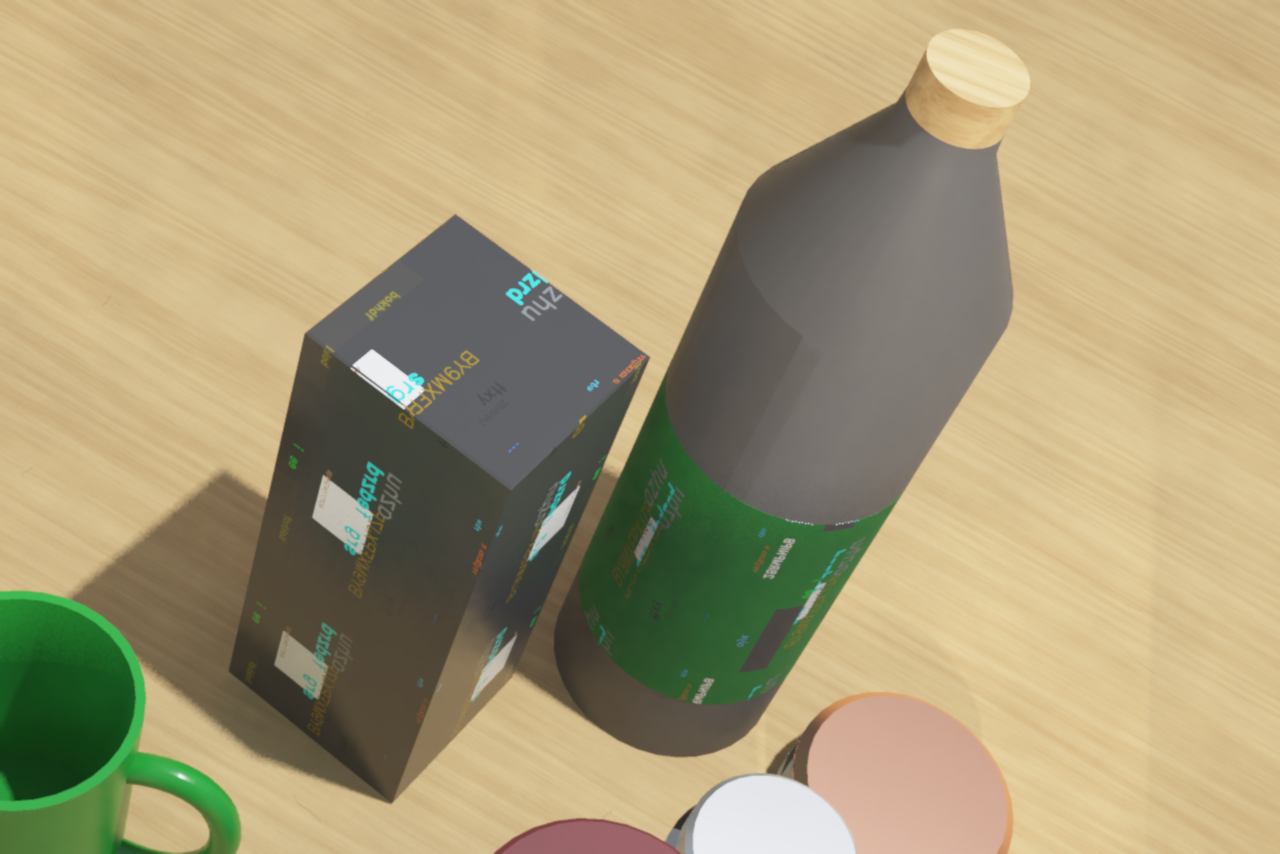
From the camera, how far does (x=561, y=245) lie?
2.998 feet

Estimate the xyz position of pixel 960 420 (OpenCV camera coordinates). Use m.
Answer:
(0.142, -0.003, 0.915)

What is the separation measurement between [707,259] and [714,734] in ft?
0.84

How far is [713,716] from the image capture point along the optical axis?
2.457ft

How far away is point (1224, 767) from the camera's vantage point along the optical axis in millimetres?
837

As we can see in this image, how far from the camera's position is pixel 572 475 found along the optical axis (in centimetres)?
63.8

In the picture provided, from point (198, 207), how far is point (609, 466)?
0.21 m

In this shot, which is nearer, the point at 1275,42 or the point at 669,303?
the point at 669,303

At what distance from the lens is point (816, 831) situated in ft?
2.09

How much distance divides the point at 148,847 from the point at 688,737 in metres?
0.20

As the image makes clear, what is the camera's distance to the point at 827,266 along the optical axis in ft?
1.92

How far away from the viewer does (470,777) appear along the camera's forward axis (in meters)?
0.74

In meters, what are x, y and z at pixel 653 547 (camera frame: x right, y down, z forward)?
(0.005, 0.040, 0.692)

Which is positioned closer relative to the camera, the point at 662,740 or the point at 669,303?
the point at 662,740

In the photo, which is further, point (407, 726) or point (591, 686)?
point (591, 686)

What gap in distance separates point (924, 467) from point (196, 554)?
1.031 ft

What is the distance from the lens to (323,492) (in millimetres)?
638
